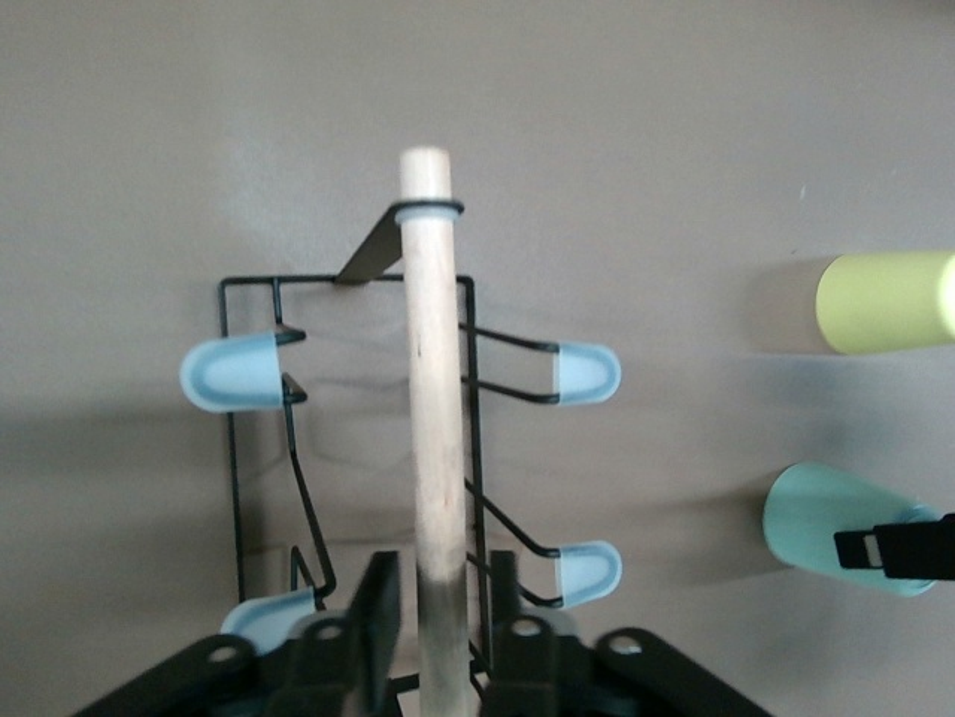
how far should the hand go to the side and up or down to be in front of the yellow cup near (881,302)
I need it in mm. 268 mm to the right and 84 mm up, roughly.
fingertips—the light blue cup near (816,501) distance in mm? The gap is 314 mm.
How far in front of the end effector tip, along its axis, is the yellow cup near (881,302) in mm? 215 mm more.
